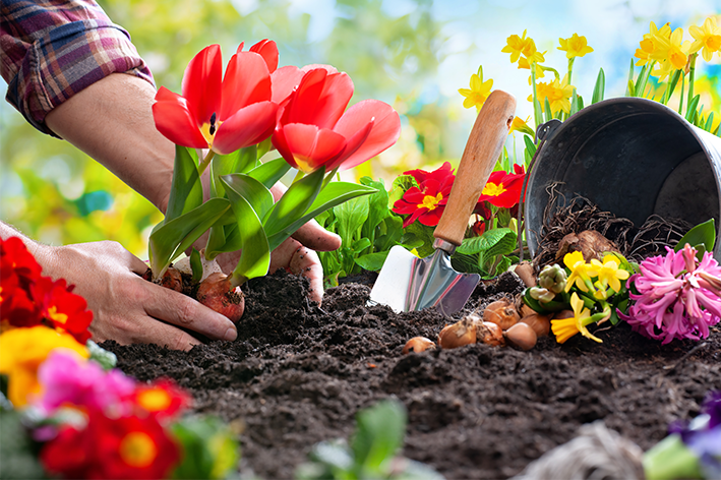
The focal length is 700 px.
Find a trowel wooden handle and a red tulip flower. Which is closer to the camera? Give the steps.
Trowel wooden handle: pixel (476, 164), depth ≈ 65.7 cm
Red tulip flower: pixel (329, 124), depth ≈ 50.1 cm
Depths: 50.1 < 65.7
Closer to the camera: red tulip flower
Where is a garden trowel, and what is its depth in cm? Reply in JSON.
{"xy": [452, 227], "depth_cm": 65.7}
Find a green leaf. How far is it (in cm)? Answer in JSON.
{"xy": [321, 205], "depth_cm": 54.7}
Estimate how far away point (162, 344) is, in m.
0.540
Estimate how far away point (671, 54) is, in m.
0.779
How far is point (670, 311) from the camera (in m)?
0.505
